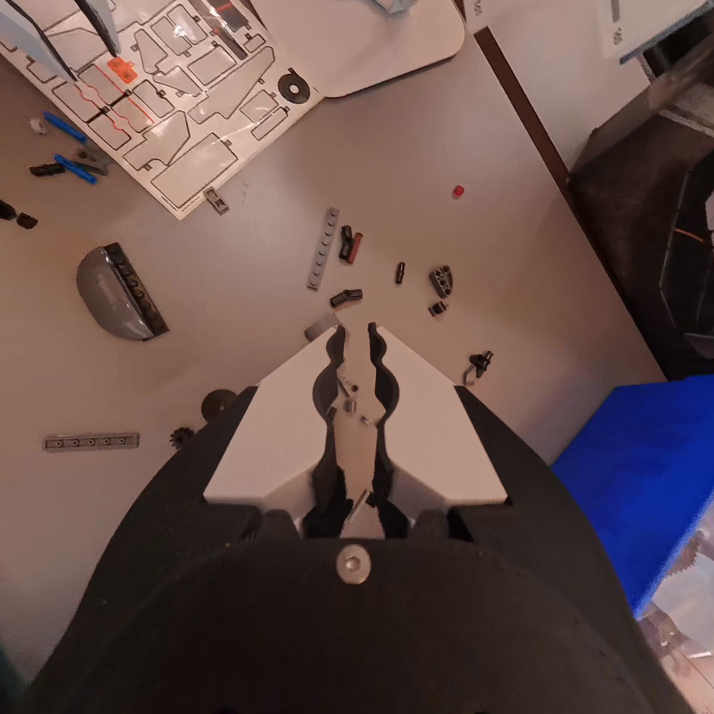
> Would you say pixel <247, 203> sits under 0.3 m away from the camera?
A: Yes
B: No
A
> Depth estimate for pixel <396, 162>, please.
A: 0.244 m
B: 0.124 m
A
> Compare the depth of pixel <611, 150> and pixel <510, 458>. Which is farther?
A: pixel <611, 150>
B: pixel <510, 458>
A
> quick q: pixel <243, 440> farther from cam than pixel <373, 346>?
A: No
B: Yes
A
